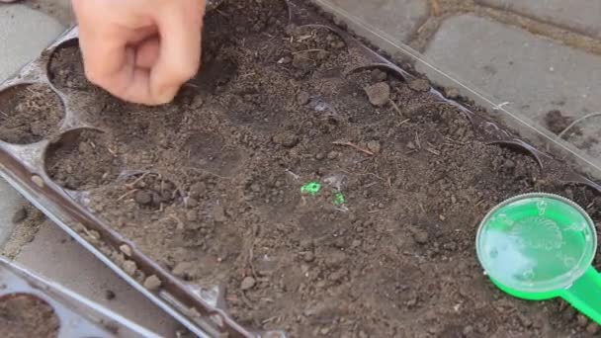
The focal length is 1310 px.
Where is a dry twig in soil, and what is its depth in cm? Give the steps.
Position in the image: (354, 147)
Endpoints: (332, 142), (373, 153)
Apparent size = √((373 − 332)² + (153 − 142)²) = 42 px
Actual size ≈ 2.4 cm
Depth = focal length × actual size / apparent size = 1310 × 2.4 / 42 = 74.9 cm
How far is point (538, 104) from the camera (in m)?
0.82
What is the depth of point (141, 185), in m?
0.73
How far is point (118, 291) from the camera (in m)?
0.75
